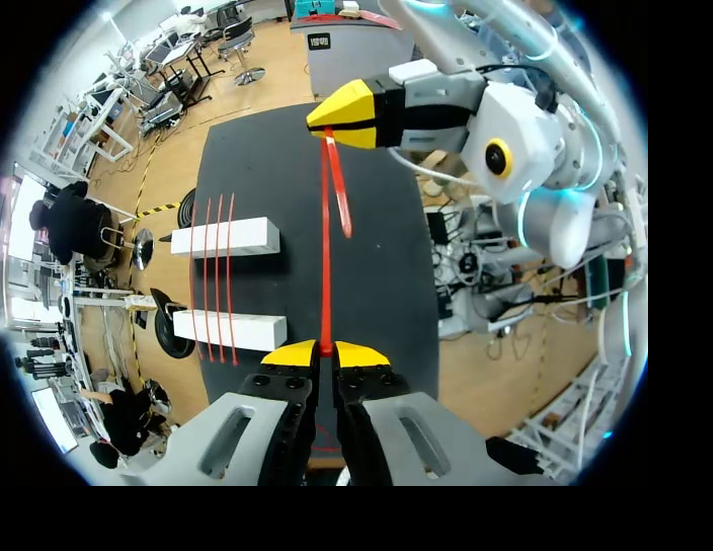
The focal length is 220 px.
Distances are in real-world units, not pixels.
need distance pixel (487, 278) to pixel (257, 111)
~224.5 cm
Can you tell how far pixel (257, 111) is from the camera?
Maybe 159.1 cm.
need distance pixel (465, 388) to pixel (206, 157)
Around 203.5 cm, point to point.
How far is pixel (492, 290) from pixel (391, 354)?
Roughly 91.4 cm.
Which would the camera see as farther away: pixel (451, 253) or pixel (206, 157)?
My answer is pixel (451, 253).
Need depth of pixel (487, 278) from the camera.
Its depth is about 105.3 cm.
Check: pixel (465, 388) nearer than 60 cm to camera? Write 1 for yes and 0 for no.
0
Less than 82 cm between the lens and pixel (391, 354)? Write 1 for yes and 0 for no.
1
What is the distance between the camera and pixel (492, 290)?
The camera is 95.9 cm from pixel (492, 290).
